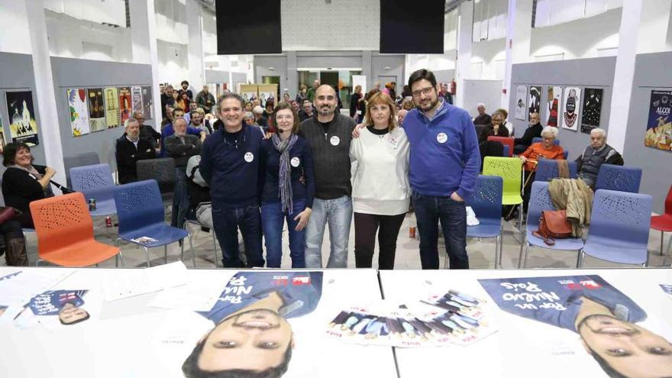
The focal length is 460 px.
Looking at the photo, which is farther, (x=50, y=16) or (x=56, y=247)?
(x=50, y=16)

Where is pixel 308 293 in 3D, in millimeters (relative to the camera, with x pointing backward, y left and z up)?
(-2012, 119, -459)

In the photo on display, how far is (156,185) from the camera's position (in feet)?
13.2

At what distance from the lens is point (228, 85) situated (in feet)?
60.9

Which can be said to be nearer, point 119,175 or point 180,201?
point 180,201

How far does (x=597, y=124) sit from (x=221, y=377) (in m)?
7.43

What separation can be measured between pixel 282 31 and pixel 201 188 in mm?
17364

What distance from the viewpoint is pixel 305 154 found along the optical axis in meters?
2.91

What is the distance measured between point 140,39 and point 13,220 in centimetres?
640

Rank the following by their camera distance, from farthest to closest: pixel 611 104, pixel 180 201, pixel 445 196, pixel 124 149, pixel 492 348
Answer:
pixel 611 104, pixel 124 149, pixel 180 201, pixel 445 196, pixel 492 348

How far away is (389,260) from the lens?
10.0 feet

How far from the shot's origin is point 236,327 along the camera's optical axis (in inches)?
68.1

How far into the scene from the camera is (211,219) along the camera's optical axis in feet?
13.0

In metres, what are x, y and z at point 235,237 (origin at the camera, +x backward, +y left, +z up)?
(-3.18, 0.70, -0.33)

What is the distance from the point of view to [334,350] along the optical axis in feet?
5.28

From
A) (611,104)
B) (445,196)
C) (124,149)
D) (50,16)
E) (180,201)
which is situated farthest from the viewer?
(50,16)

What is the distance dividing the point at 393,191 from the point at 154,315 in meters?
1.53

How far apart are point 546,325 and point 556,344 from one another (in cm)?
13

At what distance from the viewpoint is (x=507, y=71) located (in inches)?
403

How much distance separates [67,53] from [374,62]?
14.3m

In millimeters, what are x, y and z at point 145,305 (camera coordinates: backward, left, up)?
(-1941, 807, -492)

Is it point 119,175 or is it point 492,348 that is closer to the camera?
point 492,348

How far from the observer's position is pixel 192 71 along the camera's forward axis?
1535cm
